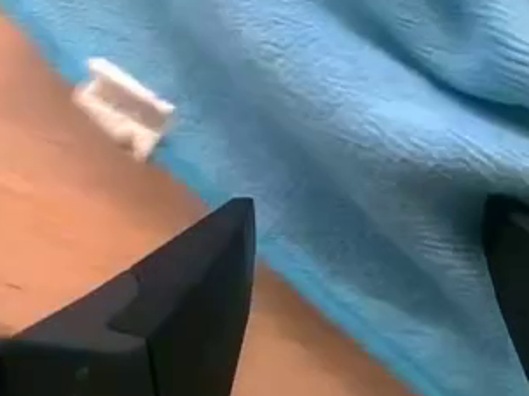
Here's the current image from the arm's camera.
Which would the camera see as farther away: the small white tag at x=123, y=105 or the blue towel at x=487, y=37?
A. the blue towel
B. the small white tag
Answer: B
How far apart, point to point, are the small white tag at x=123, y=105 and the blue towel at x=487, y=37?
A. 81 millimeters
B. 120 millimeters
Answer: A
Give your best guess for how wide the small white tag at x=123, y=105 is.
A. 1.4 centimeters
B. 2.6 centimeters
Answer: A
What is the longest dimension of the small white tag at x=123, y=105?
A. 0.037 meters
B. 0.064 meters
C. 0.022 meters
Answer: C
